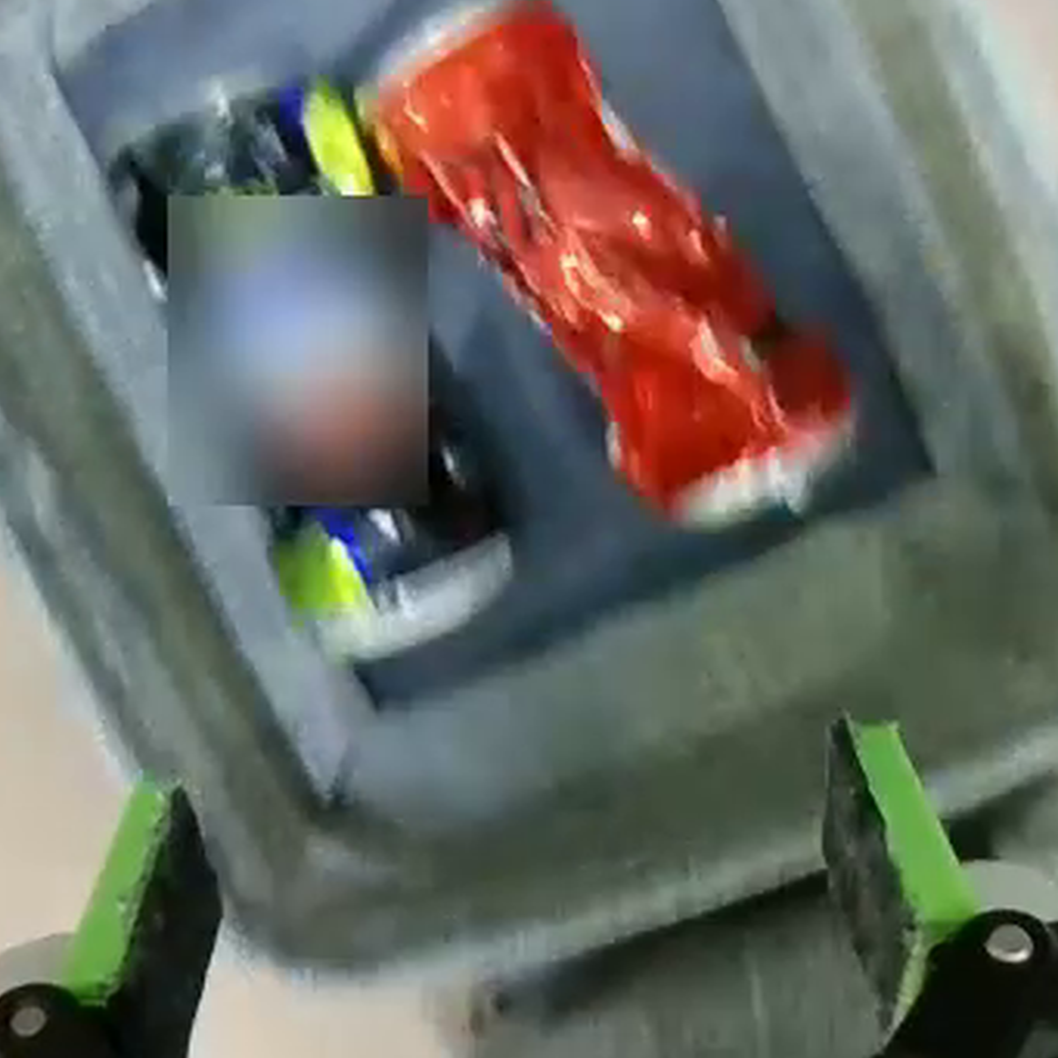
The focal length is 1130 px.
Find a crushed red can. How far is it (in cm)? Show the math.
Pixel: (491, 116)
Endpoints: (544, 322), (696, 199)
Size in the image = √((696 − 544)² + (322 − 199)²) = 196 px
Physical size ≈ 4.2 cm
Distance from the camera = focal length × physical size / size in the image = 1130 × 4.2 / 196 = 24.2 cm
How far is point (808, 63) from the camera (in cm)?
25.1
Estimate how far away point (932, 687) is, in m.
0.248
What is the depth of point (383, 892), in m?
0.264
